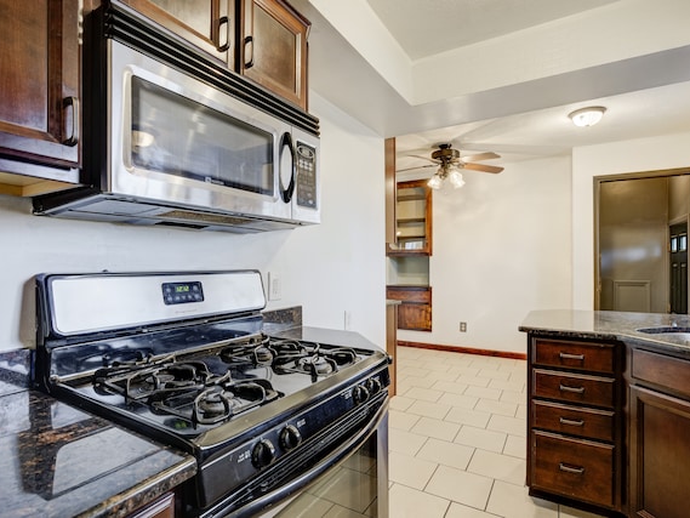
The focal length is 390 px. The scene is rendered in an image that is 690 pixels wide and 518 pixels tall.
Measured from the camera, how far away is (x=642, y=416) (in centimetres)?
165

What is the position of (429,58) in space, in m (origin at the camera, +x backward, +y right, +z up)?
(-2.18, 0.48, 1.12)

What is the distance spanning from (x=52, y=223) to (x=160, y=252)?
326 mm

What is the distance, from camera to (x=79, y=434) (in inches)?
29.3

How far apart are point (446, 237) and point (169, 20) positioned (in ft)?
15.0

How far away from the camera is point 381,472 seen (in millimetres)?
1293

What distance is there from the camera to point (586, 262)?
3.96 metres

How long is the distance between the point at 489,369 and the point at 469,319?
852 mm

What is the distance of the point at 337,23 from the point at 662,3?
4.57ft

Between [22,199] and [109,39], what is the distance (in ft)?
1.63

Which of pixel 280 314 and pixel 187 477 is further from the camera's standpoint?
pixel 280 314

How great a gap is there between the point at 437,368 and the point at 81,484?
4.14m

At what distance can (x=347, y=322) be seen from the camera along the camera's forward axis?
7.98ft

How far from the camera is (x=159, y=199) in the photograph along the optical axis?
951 millimetres

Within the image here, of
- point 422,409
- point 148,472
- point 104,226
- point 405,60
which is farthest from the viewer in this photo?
point 422,409

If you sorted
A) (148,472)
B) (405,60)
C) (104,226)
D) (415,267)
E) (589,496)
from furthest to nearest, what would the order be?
(415,267), (405,60), (589,496), (104,226), (148,472)

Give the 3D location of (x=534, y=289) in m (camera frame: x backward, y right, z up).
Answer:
(-4.62, 2.25, -0.36)

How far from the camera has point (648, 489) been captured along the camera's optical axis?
162cm

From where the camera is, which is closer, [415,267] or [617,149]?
[617,149]

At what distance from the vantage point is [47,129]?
30.9 inches

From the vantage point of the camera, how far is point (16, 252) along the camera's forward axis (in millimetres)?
1021

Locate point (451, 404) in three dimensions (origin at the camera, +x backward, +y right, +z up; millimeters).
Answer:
(-3251, 891, -1212)

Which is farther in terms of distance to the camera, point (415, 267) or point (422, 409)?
point (415, 267)
